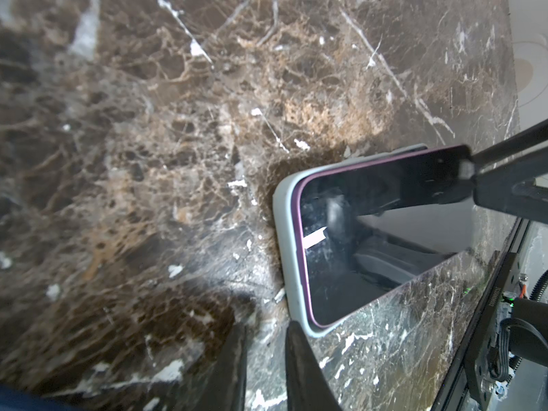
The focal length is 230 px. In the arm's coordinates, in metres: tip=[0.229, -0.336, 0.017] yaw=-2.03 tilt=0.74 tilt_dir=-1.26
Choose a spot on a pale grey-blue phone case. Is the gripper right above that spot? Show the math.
Pale grey-blue phone case: pixel (286, 249)
Where the gripper would land: (252, 329)
Gap right in the image ≈ 0.013 m
Gap up in the image ≈ 0.032 m
Image right, in the arm's axes = (cos(yaw), sin(yaw)) = (cos(-2.03), sin(-2.03)) = (-0.443, -0.896)
Image up, in the arm's axes = (-sin(yaw), cos(yaw)) = (0.896, -0.443)
Move = gap right * image right + gap up * image up = 0.013 * (-0.443, -0.896) + 0.032 * (0.896, -0.443) = (0.023, -0.026) m
New position = tip + move = (0.229, -0.336) + (0.023, -0.026) = (0.252, -0.362) m
Length of the move = sqrt(0.023^2 + (-0.026)^2) = 0.035 m
Lined up (within 0.02 m)? 0.035 >= 0.02, so no
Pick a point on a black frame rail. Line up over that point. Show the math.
Black frame rail: pixel (490, 319)
Where the gripper would land: (252, 329)
Gap right in the image ≈ 0.299 m
Gap up in the image ≈ -0.065 m (measured parallel to the ground, though from here the point appears above the landing spot)
Image right, in the arm's axes = (cos(yaw), sin(yaw)) = (cos(-2.03), sin(-2.03)) = (-0.443, -0.896)
Image up, in the arm's axes = (-sin(yaw), cos(yaw)) = (0.896, -0.443)
Move = gap right * image right + gap up * image up = 0.299 * (-0.443, -0.896) + (-0.065) * (0.896, -0.443) = (-0.191, -0.239) m
New position = tip + move = (0.229, -0.336) + (-0.191, -0.239) = (0.038, -0.575) m
Length of the move = sqrt((-0.191)^2 + (-0.239)^2) = 0.306 m
Lined up before the move (within 0.02 m)? 0.306 >= 0.02, so no
